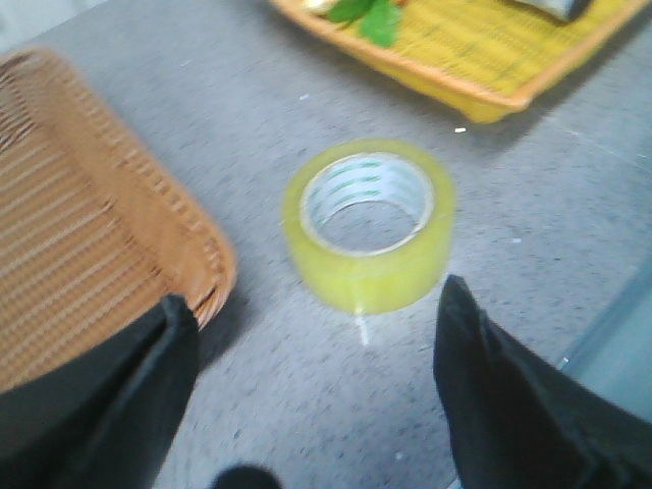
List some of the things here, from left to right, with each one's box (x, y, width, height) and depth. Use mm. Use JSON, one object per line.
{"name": "brown wicker basket", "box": [0, 49, 235, 342], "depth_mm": 379}
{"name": "yellow basket", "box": [271, 0, 380, 122], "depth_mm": 437}
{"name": "clear yellow tape roll", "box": [282, 140, 172, 175], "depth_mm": 343}
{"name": "green leaf", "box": [360, 0, 41, 47], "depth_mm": 474}

